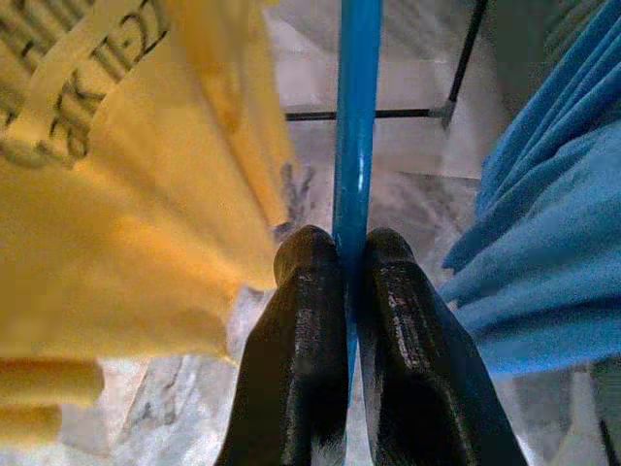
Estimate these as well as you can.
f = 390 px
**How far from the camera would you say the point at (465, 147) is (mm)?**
878 mm.

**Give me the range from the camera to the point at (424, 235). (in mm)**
It's roughly 828 mm from the lens.

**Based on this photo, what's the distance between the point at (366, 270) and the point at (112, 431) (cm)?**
Roughly 82.7 cm.

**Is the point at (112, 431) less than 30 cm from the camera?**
no

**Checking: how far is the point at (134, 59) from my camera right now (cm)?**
The depth is 21.3 cm.

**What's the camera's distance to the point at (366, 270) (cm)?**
Roughly 8.4 cm.

